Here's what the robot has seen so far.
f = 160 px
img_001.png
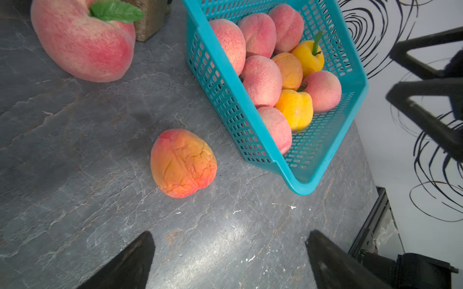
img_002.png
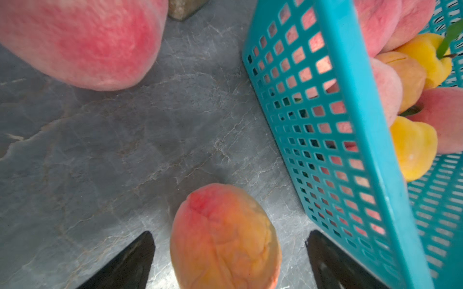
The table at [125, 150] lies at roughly 11.7 centimetres from the camera.
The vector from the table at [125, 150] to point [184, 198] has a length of 5.6 centimetres.
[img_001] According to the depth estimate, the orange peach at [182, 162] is 15.9 centimetres from the camera.
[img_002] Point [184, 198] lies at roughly 13.3 centimetres from the camera.
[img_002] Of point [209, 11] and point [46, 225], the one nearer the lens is point [46, 225].
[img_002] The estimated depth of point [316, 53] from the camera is 7.7 centimetres.
